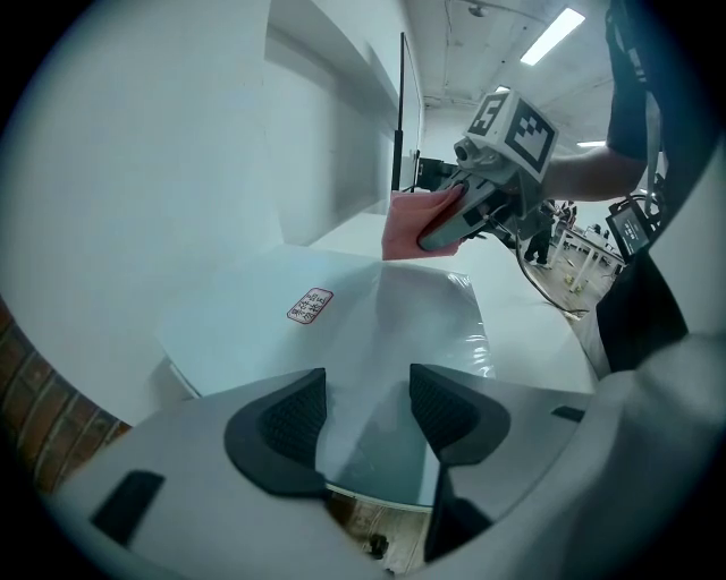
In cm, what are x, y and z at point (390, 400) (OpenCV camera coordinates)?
(1.6, 6.9, 9.2)

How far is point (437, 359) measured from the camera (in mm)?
109

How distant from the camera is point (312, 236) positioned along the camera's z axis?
749mm

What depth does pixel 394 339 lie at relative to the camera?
119 mm

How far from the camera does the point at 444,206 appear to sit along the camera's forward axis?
15.8 cm

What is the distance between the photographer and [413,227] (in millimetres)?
175

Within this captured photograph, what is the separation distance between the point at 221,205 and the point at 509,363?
0.440 metres

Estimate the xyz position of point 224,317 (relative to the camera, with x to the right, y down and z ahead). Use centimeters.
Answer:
(-12.4, 2.8, 12.5)

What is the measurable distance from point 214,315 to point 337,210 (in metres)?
0.882

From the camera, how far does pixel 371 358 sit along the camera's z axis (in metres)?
0.108

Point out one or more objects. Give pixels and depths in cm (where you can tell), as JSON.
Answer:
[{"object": "glossy sheet", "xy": [386, 313], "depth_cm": 13.6}, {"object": "label", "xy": [309, 305]}, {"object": "cloth", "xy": [407, 225], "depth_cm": 17.5}]

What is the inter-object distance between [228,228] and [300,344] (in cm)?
23.4

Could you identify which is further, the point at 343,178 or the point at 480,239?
the point at 343,178

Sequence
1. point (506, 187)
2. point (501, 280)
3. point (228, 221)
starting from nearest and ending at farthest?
point (506, 187), point (228, 221), point (501, 280)

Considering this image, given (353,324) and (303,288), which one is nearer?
(353,324)

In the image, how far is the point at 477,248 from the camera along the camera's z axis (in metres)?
0.460

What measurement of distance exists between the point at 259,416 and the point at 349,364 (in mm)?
69

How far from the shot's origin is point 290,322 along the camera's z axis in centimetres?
12.9
